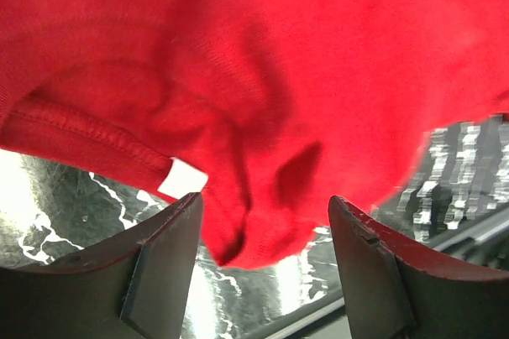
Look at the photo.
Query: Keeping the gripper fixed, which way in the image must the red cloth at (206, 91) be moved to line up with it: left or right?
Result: right
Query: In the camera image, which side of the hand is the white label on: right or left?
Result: left
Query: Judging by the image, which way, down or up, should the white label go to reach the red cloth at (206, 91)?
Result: up
